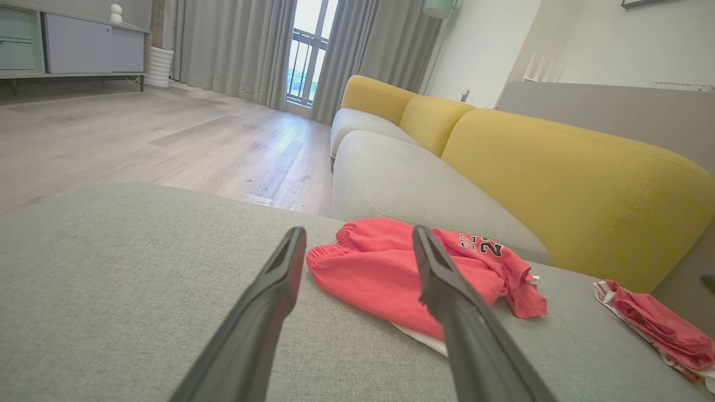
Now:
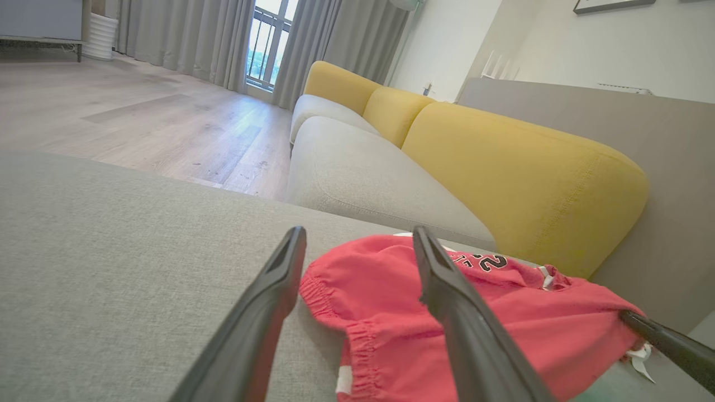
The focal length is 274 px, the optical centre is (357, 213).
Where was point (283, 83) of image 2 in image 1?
[321, 98]
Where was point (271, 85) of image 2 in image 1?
[310, 101]
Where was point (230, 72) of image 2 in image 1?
[272, 91]
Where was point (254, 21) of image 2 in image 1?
[293, 42]
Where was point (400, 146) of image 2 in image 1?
[439, 155]
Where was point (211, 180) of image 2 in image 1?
[262, 196]
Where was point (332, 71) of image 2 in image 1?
[367, 84]
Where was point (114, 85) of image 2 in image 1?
[173, 111]
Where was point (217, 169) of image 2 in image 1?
[266, 185]
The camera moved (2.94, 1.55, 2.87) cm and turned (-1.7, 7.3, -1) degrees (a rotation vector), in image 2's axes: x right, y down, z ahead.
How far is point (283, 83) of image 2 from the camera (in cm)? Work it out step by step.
Same point in image 1: (321, 98)
Lens distortion: small
With the camera's turn undone = (321, 98) rotated by (1.7, -7.3, 1) degrees = (286, 84)
Parallax in x = 286 - 283 = 3 px, too small to triangulate
Depth by eye ~ 331.3 cm
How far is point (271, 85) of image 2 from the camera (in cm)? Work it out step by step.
Same point in image 1: (310, 101)
Lens distortion: small
With the camera's turn undone = (310, 101) rotated by (1.7, -7.3, 1) degrees = (274, 87)
Parallax in x = 274 - 271 = 3 px, too small to triangulate
Depth by eye ~ 342.5 cm
